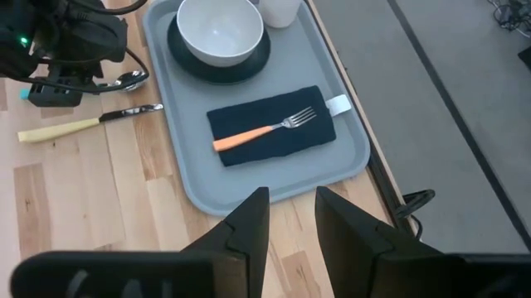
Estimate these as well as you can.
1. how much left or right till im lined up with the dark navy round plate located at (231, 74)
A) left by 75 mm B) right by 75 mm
A
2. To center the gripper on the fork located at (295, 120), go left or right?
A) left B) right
B
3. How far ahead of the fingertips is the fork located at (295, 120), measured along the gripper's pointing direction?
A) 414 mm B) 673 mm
A
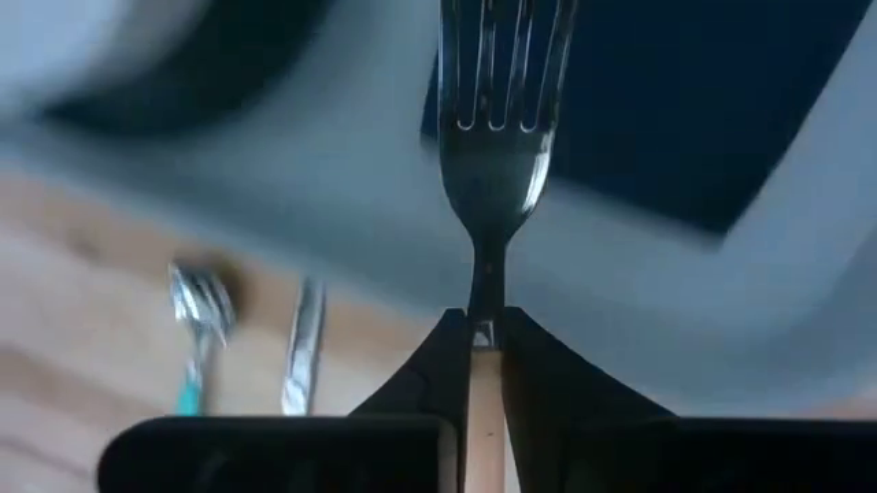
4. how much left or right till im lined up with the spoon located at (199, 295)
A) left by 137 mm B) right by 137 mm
A
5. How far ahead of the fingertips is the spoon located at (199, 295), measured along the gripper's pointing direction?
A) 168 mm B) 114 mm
B
